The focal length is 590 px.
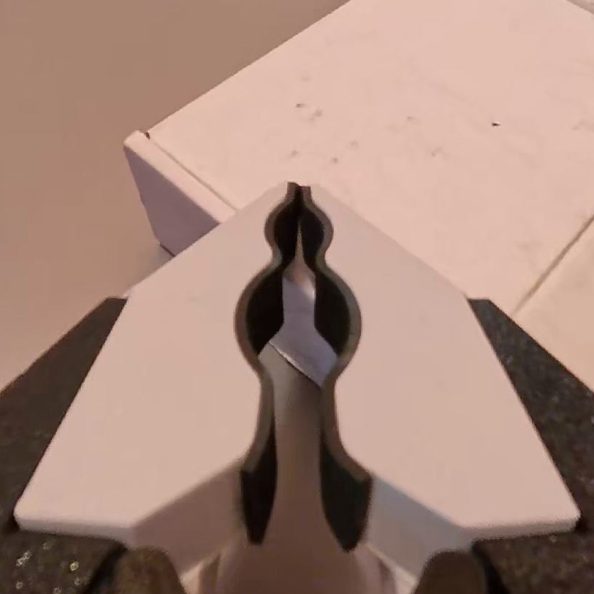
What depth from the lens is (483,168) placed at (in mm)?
160

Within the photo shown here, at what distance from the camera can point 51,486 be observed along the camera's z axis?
2.77 inches

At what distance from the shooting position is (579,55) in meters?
0.18

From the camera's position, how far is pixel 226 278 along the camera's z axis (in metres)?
0.10

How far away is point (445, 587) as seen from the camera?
6.1 cm

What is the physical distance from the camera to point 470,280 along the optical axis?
0.476ft
